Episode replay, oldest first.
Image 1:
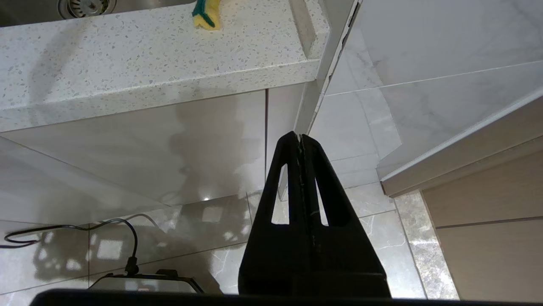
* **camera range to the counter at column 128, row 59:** 29 centimeters
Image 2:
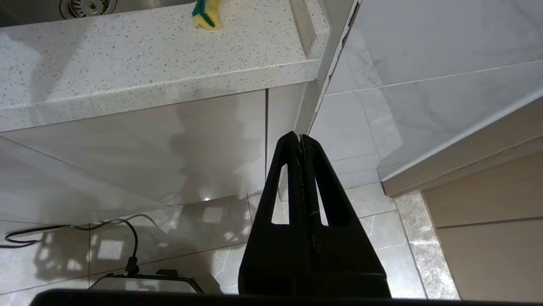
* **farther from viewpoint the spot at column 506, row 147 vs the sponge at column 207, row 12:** the spot at column 506, row 147
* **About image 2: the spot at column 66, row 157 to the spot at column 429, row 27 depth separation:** 17 centimeters
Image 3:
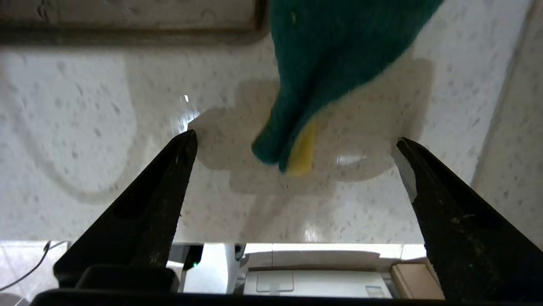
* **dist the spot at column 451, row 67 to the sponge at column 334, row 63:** 6 centimeters
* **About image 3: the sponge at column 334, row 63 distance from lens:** 10 centimeters
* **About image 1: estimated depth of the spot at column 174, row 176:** 66 centimeters
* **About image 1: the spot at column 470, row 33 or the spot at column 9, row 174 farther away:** the spot at column 9, row 174
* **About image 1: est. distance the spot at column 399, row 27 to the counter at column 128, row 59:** 28 centimeters
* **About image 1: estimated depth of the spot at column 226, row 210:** 105 centimeters
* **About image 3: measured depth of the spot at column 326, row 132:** 13 centimeters
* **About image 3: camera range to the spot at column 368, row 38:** 10 centimeters
